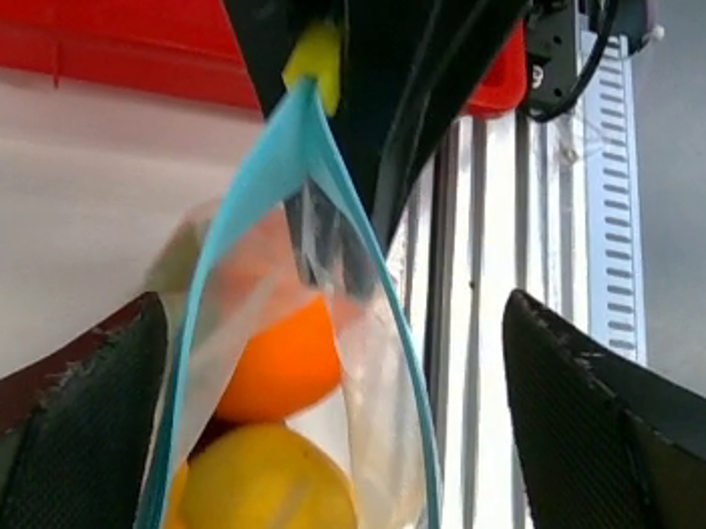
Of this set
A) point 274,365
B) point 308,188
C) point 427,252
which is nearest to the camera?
point 308,188

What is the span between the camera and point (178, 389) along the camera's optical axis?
139mm

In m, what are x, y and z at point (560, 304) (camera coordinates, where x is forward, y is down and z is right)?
(0.465, 0.023, 0.121)

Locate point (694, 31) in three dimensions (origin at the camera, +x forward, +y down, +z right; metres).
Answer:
(0.568, -0.171, 0.251)

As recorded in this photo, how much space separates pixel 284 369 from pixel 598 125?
1.092 ft

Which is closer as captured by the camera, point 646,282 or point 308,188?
point 308,188

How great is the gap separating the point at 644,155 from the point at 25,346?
1.293ft

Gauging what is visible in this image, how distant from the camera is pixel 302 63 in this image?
132 millimetres

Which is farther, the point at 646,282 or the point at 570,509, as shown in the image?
the point at 646,282

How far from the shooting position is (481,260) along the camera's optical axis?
458 millimetres

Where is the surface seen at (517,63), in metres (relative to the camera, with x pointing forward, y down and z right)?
(0.406, -0.105, 0.086)

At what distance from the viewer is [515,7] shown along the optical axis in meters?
0.16

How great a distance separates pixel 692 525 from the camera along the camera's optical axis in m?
0.07

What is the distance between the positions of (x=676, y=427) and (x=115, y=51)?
1.054ft

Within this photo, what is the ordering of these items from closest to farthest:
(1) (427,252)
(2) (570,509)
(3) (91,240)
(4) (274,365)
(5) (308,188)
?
(2) (570,509) → (5) (308,188) → (4) (274,365) → (3) (91,240) → (1) (427,252)

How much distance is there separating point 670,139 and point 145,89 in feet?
1.14

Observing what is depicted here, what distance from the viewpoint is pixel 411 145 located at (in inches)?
6.22

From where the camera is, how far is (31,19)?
0.33 m

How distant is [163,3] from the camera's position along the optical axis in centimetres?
43.5

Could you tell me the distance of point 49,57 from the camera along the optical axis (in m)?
0.38

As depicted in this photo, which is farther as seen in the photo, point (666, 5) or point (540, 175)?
point (666, 5)

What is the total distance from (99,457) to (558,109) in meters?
0.44

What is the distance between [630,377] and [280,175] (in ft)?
0.21
